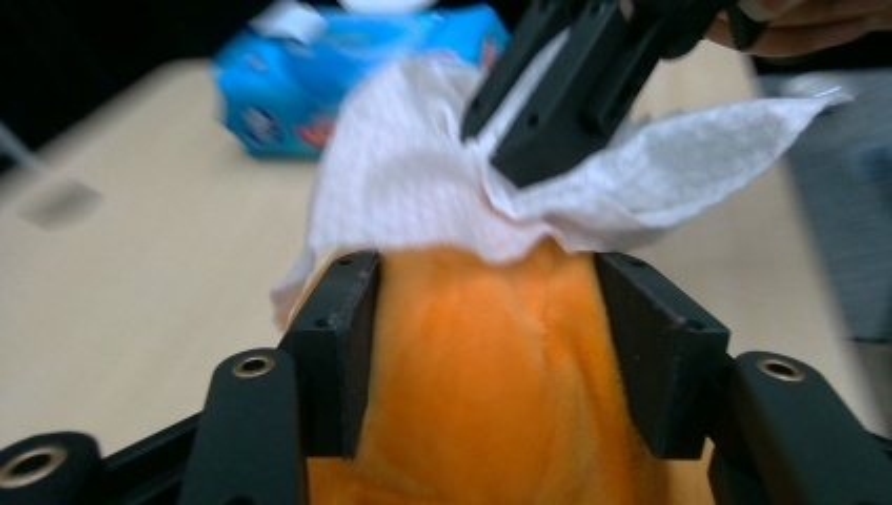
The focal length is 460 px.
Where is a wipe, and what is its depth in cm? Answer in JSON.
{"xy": [413, 194], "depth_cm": 11.5}
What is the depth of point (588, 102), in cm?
12.4
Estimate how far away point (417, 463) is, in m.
0.08
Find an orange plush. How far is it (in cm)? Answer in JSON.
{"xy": [497, 426], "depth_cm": 8.2}
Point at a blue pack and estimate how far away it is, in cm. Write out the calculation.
Location: (287, 78)
Edge pixels: (223, 108), (506, 33)
Span in pixels = √((506 - 223)² + (108 - 33)²) = 293 px
Real span ≈ 21.2 cm
Depth = focal length × real span / span in pixels = 460 × 21.2 / 293 = 33.3 cm
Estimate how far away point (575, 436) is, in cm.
8.3
